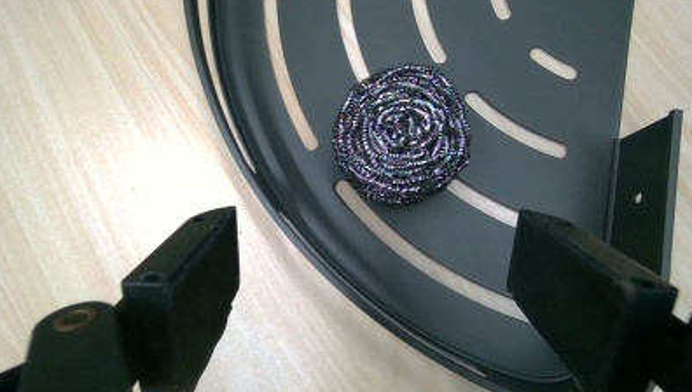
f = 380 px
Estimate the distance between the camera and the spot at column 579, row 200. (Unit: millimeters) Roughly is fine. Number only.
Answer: 186
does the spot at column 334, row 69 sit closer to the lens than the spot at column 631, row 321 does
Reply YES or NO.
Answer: NO.
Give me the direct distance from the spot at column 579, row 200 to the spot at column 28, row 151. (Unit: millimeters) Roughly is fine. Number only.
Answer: 293
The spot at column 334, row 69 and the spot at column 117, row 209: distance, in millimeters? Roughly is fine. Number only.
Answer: 138
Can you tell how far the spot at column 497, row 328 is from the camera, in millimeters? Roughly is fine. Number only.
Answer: 181
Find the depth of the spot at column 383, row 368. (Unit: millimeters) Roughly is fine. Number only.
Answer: 181
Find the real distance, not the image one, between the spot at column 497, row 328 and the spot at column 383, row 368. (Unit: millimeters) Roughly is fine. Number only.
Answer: 57
